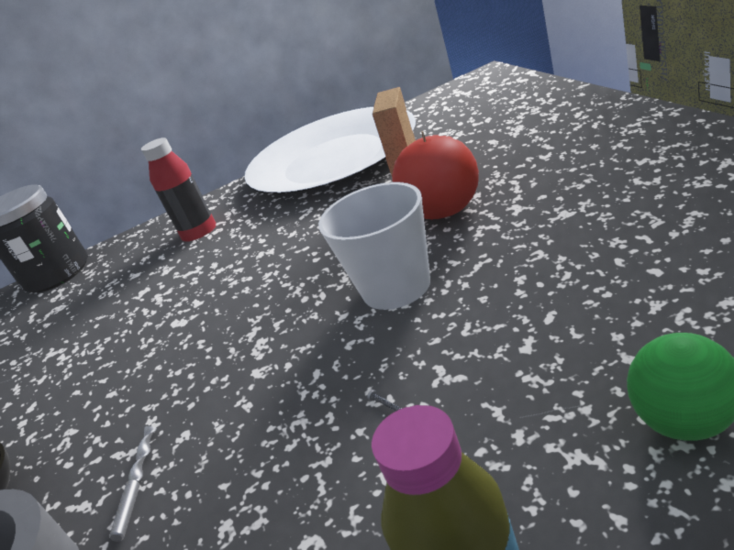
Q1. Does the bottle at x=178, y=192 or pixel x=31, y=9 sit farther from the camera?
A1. Pixel x=31, y=9

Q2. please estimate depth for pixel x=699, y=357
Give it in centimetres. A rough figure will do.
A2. Approx. 33 cm

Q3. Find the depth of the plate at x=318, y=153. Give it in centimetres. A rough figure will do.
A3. Approx. 88 cm

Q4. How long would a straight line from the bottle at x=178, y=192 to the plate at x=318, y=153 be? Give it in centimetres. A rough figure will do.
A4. Approx. 21 cm

